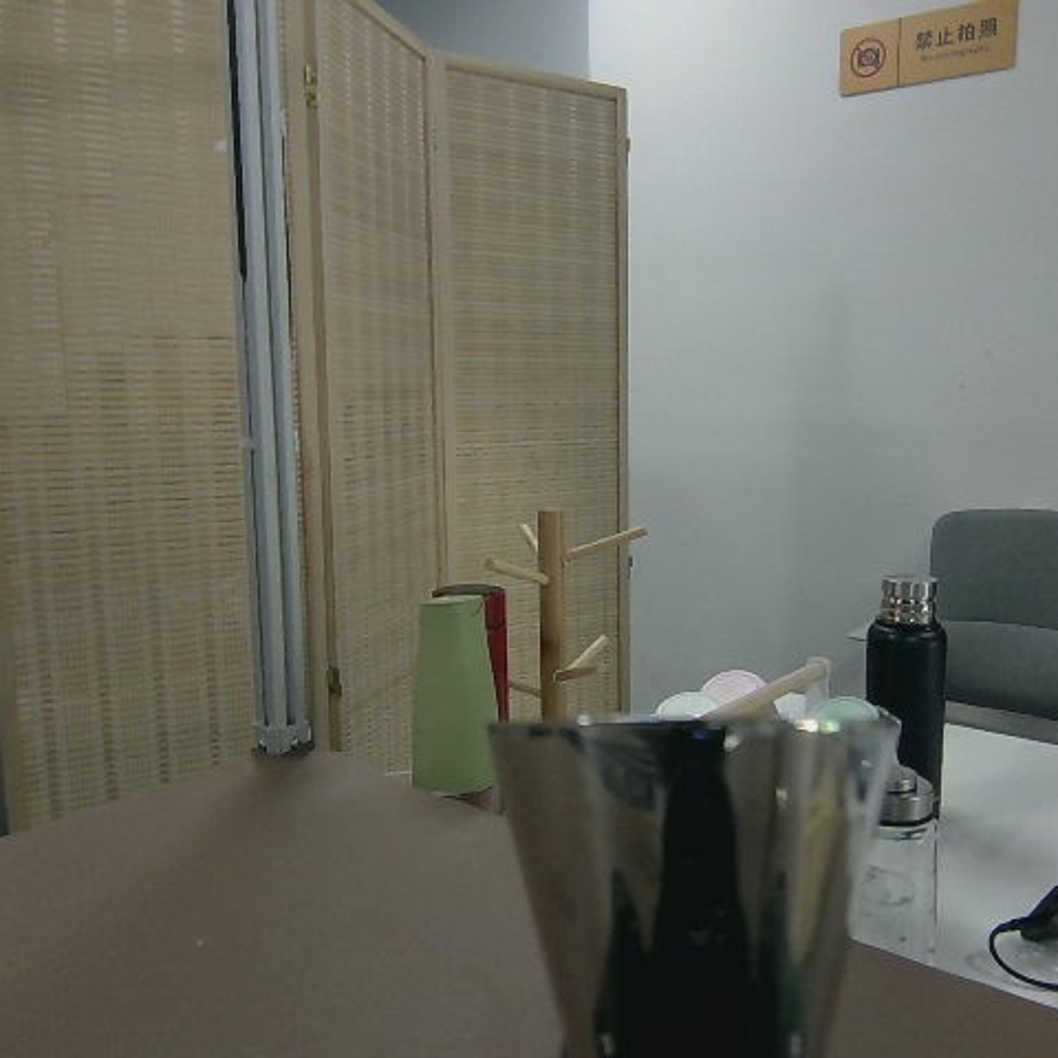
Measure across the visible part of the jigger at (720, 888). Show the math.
Physical size ≈ 5.6 cm
Opposite edges: (527, 888), (851, 888)
Apparent size = 851 - 527 = 324 px
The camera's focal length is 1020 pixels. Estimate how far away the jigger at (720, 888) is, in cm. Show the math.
Distance = focal length × physical size / apparent size = 1020 × 5.6 / 324 = 17.6 cm
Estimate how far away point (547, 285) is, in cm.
184.4
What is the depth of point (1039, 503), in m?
2.277
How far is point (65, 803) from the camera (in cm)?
128.4
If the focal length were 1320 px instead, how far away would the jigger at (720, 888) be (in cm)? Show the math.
Distance = focal length × physical size / apparent size = 1320 × 5.6 / 324 = 22.8 cm
